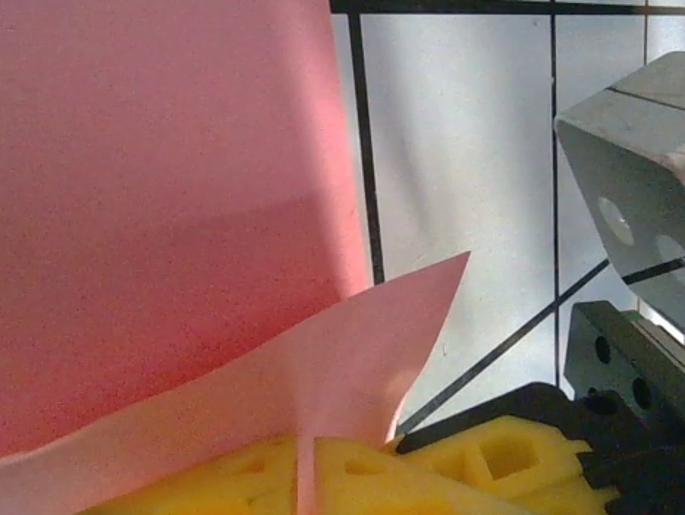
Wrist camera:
Who's farther from the camera here, pixel column 311, row 66 or pixel column 426, row 503?

pixel column 311, row 66

Work out how far the sheet @ column 78, row 162 is from the camera's viewpoint. Use centimeters. No need to be exact. Leave out the unit.

8

What's the camera's distance to pixel column 123, row 314 (centimeters)? No need to be exact. Leave out the unit.

9

need distance the sheet @ column 78, row 162 to pixel column 286, row 439
Use centimeters. No need to be exact. Leave out the unit.

5

In terms of distance from the camera, by what margin does pixel column 640, row 19 exceed pixel column 261, row 436 (centimeters)? No need to be exact. Leave out the unit.

15

Give the depth of pixel column 515, row 110 relative to the camera. Use centimeters. No need to be exact. Leave out the unit.

18

